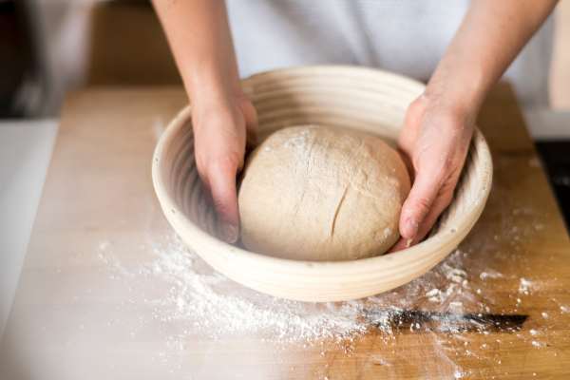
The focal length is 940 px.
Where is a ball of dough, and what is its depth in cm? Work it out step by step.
Position in the image: (322, 194)
Edges: (238, 201), (408, 188)
Size in the image = √((408 − 238)² + (201 − 188)²) = 170 px
Real size ≈ 14.9 cm
Depth = focal length × real size ÷ size in the image = 940 × 14.9 ÷ 170 = 82.4 cm
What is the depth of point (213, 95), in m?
0.87
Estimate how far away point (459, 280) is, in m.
0.84
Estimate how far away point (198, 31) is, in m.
0.90
